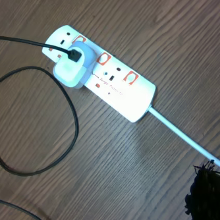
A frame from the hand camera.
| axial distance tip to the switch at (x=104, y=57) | 26.8 cm |
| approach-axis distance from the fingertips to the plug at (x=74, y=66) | 23.8 cm |
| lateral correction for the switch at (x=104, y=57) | 1.9 cm right |
